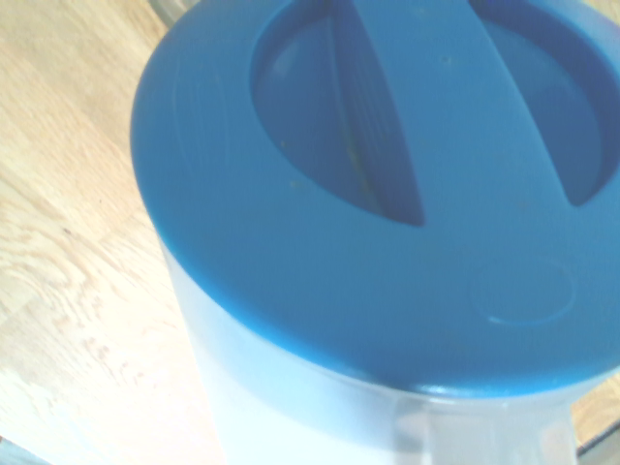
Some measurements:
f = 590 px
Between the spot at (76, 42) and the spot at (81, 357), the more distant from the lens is the spot at (81, 357).
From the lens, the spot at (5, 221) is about 14.0 inches away.
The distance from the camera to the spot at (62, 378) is 16.6 inches.
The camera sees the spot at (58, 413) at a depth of 17.1 inches.
